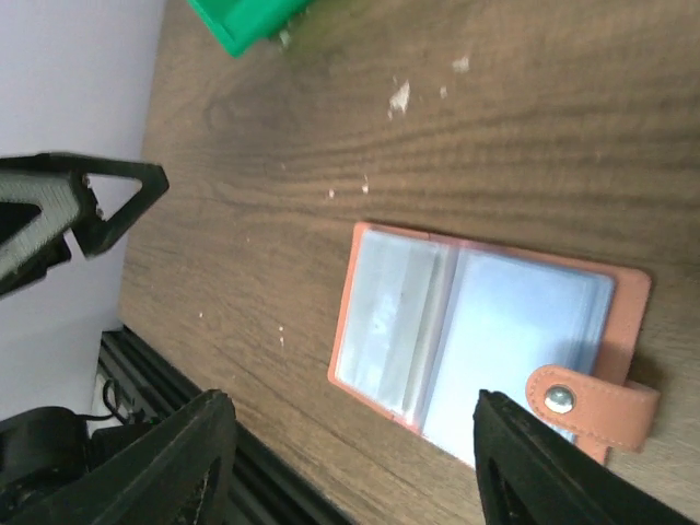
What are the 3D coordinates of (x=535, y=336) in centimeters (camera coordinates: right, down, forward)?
(7.9, 3.1, 18.0)

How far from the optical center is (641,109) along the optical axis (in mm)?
166

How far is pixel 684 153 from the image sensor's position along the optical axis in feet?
0.51

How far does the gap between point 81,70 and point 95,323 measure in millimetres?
380

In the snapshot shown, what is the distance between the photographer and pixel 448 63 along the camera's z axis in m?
0.24

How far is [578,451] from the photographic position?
6.5 centimetres

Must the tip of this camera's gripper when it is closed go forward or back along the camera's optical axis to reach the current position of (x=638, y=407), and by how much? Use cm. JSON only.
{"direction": "forward", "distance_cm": 4.8}

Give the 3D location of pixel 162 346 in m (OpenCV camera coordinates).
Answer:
(-0.215, 0.097, 0.492)

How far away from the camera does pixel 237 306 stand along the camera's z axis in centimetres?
37.7

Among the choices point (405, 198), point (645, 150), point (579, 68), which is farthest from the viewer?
point (405, 198)

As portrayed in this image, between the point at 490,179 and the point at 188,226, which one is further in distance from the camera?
the point at 188,226

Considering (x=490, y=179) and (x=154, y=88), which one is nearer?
(x=490, y=179)

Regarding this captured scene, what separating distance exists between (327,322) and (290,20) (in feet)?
0.83

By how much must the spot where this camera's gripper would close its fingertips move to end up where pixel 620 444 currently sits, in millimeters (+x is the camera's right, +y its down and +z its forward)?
(93, 28, 51)

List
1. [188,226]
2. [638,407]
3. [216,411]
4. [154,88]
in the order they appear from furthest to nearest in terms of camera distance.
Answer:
[154,88] > [188,226] > [638,407] > [216,411]

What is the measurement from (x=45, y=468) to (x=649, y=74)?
0.48 meters

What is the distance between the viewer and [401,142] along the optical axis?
25.6cm

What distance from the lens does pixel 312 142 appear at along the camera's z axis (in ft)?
1.05

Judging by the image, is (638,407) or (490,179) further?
(490,179)

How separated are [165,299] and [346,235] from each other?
1.006 feet

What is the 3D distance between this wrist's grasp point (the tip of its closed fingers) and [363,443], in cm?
17.7

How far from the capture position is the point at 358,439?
25.9 cm

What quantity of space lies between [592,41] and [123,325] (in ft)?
2.41

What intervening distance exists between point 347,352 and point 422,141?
0.13m

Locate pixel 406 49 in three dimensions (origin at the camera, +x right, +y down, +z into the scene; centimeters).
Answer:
(3.6, -13.0, 26.0)

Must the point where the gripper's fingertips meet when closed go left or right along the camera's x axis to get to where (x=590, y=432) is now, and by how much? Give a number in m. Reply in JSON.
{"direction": "right", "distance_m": 0.084}

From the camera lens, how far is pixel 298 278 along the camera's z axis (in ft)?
1.04
